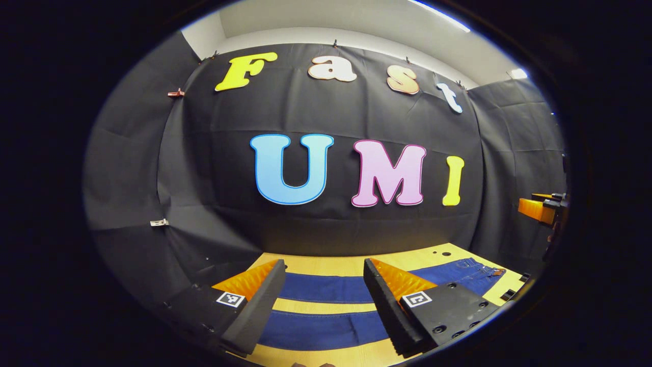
I'd like to know which is nearer the camera: point (463, 178) or point (320, 290).

point (320, 290)

How distant is point (463, 178) from the wooden table at (326, 265)? In centimeters, please. Round it. Number only.

93

How far away from the viewer does point (268, 160) sit? In centimeters, please. Round it. Number only.

62

Need depth of the wooden table at (326, 265) from the camera. In centimeters, please. Round it. Number only.

71

How far back from the lens is point (262, 236)? In centimeters, please. Round it. Number only.

72

Point (211, 209): less than 40 centimeters from camera? Answer yes or no.

no

